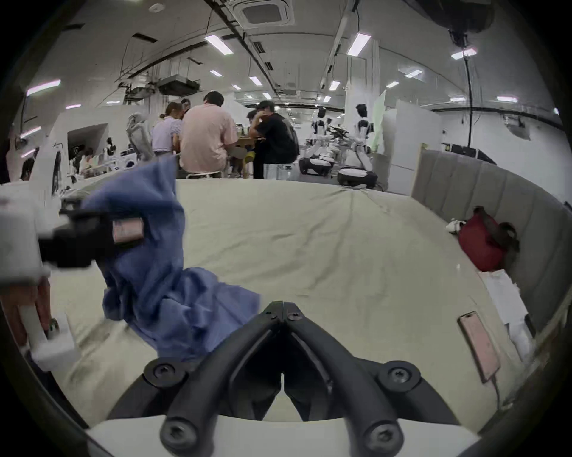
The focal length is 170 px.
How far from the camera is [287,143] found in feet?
5.748

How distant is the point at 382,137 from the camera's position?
2.789 m

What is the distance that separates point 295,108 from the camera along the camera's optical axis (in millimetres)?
6541

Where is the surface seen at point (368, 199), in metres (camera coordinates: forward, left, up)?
(0.779, -0.414, 0.149)

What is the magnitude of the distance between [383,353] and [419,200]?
1023 millimetres

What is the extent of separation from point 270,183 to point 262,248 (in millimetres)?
611

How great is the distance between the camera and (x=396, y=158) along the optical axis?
95.37 inches

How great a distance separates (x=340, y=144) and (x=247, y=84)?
5.896 metres

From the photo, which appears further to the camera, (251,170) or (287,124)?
(251,170)

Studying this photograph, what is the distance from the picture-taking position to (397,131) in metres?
2.191

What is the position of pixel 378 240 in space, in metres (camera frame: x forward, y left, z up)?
(0.435, -0.263, -0.033)

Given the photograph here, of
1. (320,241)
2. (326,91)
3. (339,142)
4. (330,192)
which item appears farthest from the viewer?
(326,91)

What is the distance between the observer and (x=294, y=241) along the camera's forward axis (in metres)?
0.413

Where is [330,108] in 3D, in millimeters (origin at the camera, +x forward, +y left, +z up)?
(6287, -2038, 5500)

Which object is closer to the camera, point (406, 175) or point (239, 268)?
point (239, 268)

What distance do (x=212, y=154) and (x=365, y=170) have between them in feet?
8.534

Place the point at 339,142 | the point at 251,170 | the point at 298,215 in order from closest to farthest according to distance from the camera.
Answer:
the point at 298,215
the point at 251,170
the point at 339,142

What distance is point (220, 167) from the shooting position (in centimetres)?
139.1

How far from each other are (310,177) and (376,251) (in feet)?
10.894

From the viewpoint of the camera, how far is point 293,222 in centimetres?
50.2

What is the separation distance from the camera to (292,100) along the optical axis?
653.0 cm

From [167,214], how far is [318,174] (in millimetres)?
3752

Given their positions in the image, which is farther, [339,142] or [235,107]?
[235,107]
